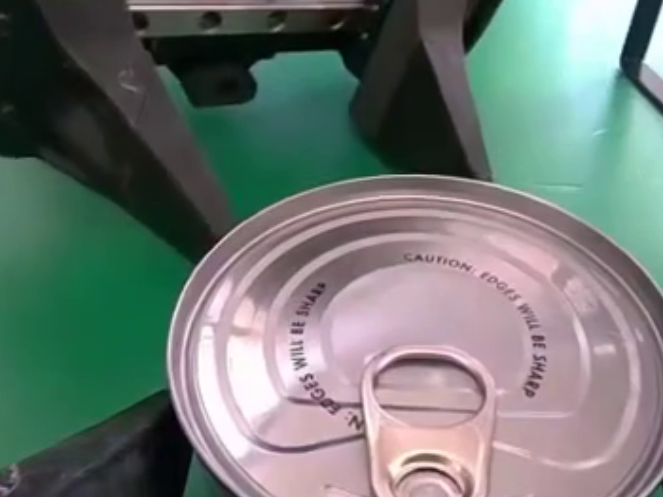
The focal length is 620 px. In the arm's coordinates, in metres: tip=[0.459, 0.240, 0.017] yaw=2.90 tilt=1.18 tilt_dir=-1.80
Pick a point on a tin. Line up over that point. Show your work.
Tin: pixel (425, 404)
Where the gripper would land: (438, 425)
Gap right in the picture ≈ -0.003 m
Gap up in the picture ≈ -0.008 m, after correcting for the viewing angle (in raw pixels, the point is above the landing spot)
Picture right, in the arm's axes = (cos(yaw), sin(yaw)) = (cos(2.90), sin(2.90)) = (-0.971, 0.239)
Picture up, in the arm's axes = (-sin(yaw), cos(yaw)) = (-0.239, -0.971)
Move = gap right · picture right + gap up · picture up = -0.003 · (-0.971, 0.239) + (-0.008) · (-0.239, -0.971) = (0.005, 0.007) m
Goal = tip + move = (0.459, 0.240) + (0.005, 0.007) = (0.464, 0.247) m
Distance to move = √(0.005² + 0.007²) = 0.009 m
Lined up before the move (within 0.02 m)? 0.009 < 0.02, so yes
